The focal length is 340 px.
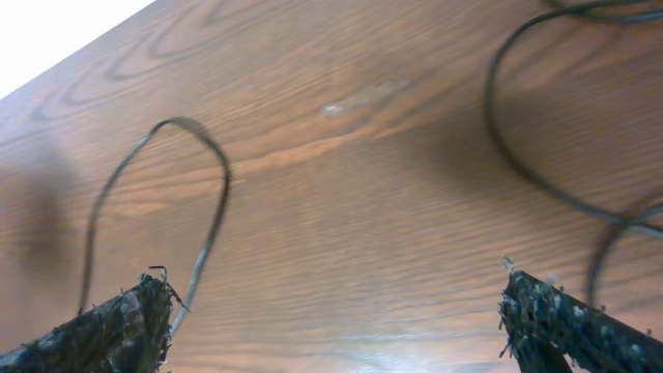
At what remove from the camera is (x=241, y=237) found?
0.328 m

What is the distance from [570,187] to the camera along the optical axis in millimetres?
224

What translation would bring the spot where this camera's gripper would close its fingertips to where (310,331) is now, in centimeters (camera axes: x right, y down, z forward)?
(-1.5, 8.5, 18.0)

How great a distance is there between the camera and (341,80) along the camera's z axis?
32.7 centimetres

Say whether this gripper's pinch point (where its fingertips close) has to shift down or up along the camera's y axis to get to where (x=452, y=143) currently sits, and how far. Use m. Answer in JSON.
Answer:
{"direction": "up", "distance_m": 0.068}

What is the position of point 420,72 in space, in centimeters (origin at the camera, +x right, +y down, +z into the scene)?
(8.0, -9.9, 29.3)

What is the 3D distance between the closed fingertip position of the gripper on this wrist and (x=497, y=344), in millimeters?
180

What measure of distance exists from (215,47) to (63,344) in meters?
0.426

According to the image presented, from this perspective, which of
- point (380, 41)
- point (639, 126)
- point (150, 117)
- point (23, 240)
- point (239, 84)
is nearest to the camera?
point (639, 126)

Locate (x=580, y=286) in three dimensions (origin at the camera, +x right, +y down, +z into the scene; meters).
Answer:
(0.158, 0.063, 0.208)

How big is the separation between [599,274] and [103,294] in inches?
18.79

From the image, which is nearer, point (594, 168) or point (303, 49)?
point (594, 168)

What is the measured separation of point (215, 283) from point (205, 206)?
82 mm

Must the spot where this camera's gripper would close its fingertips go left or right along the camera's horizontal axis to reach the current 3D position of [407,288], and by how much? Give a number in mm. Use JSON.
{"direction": "right", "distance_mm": 60}

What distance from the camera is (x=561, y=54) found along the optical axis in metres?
0.248

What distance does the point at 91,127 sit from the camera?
19.62 inches

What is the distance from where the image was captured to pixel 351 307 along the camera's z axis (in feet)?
0.871

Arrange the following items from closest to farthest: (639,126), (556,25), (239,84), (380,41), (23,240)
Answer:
1. (639,126)
2. (556,25)
3. (380,41)
4. (239,84)
5. (23,240)

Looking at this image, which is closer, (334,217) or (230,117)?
(334,217)

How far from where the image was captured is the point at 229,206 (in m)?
0.345

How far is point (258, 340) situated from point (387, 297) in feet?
0.404

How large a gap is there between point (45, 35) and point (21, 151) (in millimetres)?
201

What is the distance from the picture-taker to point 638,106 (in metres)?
0.220

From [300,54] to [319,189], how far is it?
154mm

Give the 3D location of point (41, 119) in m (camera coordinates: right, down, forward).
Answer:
(-0.494, -0.112, 0.574)

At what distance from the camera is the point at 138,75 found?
1.585 feet

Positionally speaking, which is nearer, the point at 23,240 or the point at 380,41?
the point at 380,41
